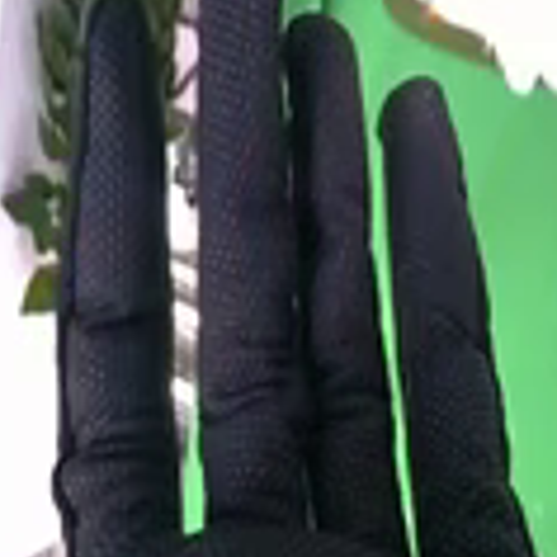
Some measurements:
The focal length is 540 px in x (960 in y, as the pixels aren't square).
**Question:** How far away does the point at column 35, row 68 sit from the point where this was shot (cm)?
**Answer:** 275.7

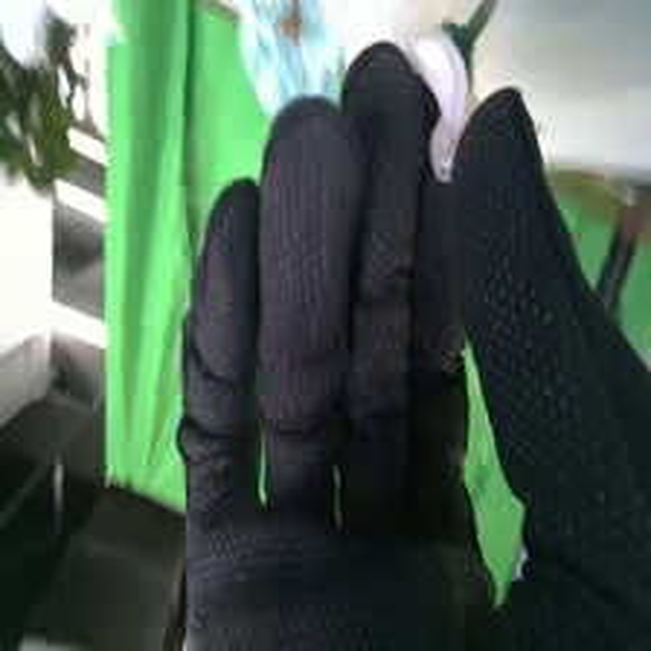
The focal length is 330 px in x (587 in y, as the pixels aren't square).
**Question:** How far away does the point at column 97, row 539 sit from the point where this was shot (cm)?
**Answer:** 190.4

